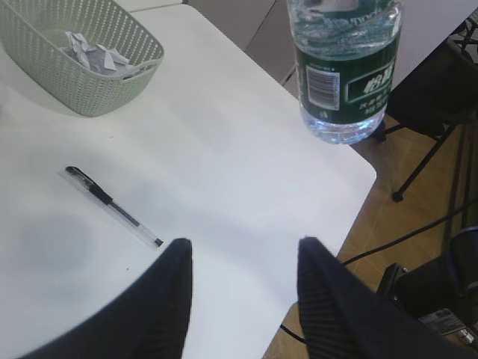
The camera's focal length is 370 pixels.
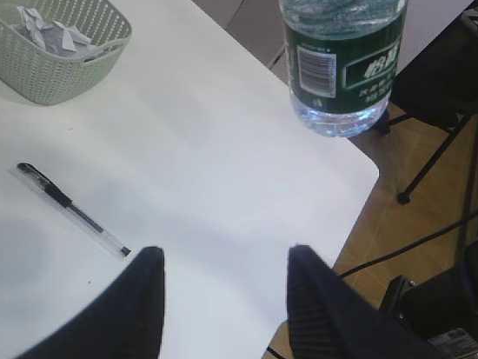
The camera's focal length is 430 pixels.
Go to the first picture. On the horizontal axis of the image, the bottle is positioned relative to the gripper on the right.
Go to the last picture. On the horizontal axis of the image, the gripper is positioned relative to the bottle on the left.
